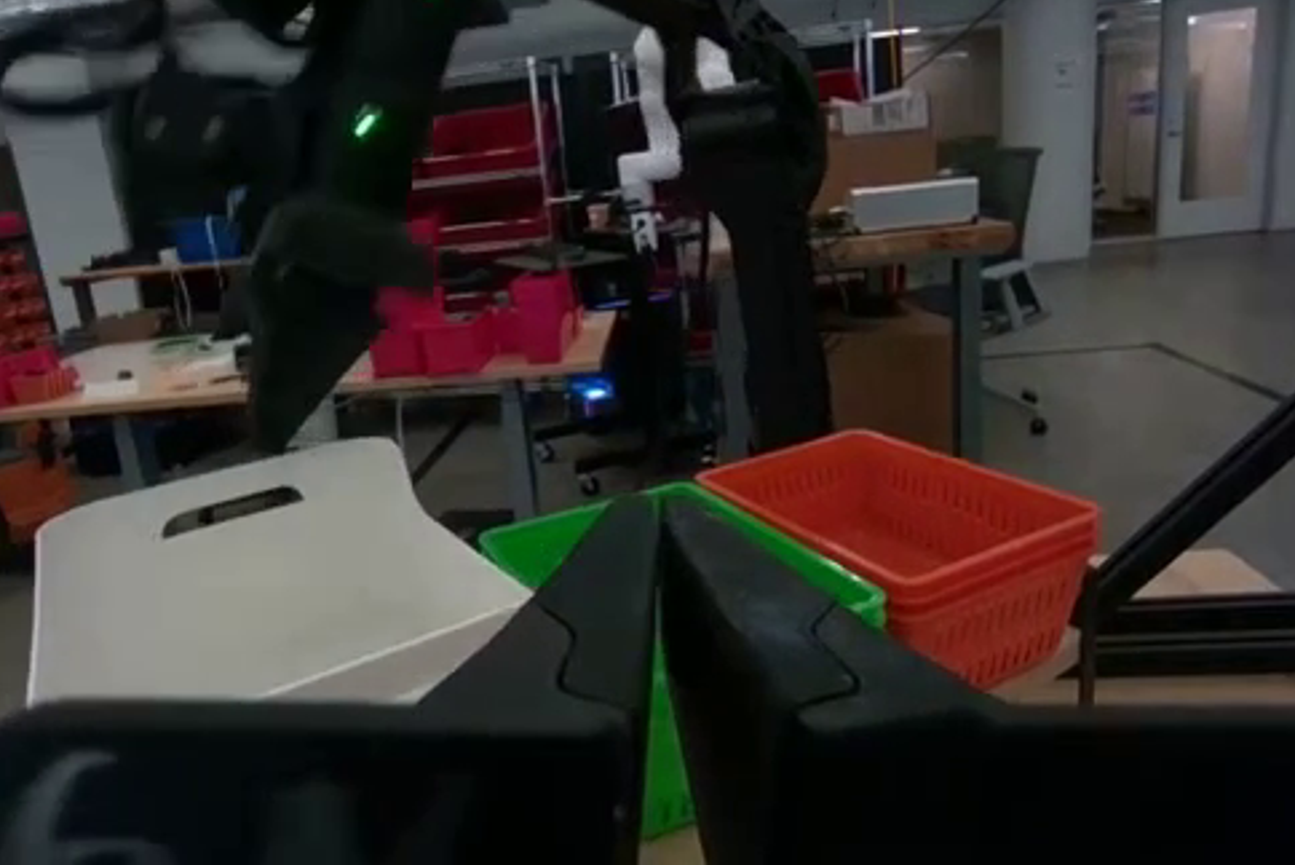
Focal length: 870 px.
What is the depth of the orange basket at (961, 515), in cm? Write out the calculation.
Physical size ~ 16.8 cm
Edge pixels: (705, 485), (1071, 607)
Size in pixels = sqrt((1071 - 705)**2 + (607 - 485)**2) = 386 px
Depth = focal length * physical size / size in pixels = 870 * 16.8 / 386 = 37.9 cm
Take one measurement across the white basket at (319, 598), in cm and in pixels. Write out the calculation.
Physical size ~ 16.3 cm
Edge pixels: (37, 572), (495, 569)
Size in pixels = sqrt((495 - 37)**2 + (572 - 569)**2) = 458 px
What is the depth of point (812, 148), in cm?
52.5
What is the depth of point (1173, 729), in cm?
3.4
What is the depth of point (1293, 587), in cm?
64.7
